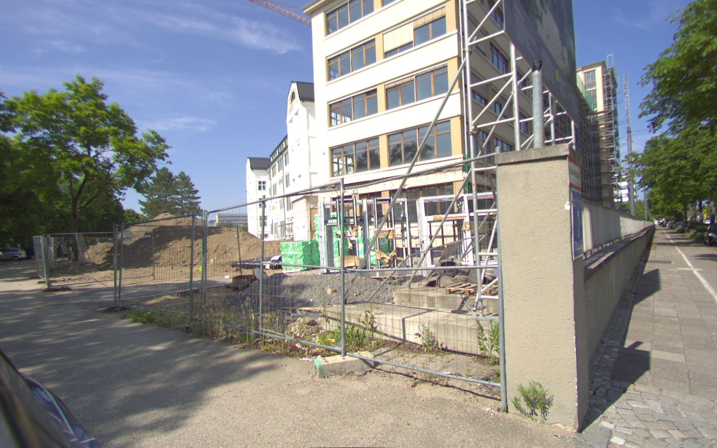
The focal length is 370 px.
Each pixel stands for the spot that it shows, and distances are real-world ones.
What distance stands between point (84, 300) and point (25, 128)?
59.6 ft

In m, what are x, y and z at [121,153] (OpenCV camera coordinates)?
(-13.51, -3.93, 21.77)

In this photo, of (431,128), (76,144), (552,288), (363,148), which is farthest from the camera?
(363,148)

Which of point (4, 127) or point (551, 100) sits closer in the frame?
point (551, 100)

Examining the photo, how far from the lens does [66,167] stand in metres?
21.0

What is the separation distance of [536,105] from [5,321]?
35.5 feet

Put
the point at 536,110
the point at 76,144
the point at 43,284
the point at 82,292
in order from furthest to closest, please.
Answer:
the point at 76,144 → the point at 43,284 → the point at 82,292 → the point at 536,110

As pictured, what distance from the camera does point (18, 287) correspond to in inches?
602

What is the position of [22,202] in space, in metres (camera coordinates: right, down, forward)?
(-26.99, -1.58, 30.45)

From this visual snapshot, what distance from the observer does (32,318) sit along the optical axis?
8349 millimetres

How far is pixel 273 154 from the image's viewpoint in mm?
79062

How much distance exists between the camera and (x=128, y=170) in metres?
21.9

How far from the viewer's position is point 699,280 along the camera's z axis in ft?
29.6

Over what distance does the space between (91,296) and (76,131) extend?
16503mm

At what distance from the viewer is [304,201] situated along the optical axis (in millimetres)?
44218

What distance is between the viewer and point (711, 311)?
234 inches

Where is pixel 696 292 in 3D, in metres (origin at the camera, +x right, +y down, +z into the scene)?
(6.90, 1.37, 7.49)

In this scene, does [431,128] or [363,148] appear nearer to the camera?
[431,128]

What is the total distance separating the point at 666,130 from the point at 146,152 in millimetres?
31698

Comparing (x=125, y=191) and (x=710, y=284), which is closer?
(x=710, y=284)

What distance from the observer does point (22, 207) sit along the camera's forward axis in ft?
101

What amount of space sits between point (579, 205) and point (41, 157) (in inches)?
1235

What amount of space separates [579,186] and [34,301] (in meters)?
14.3
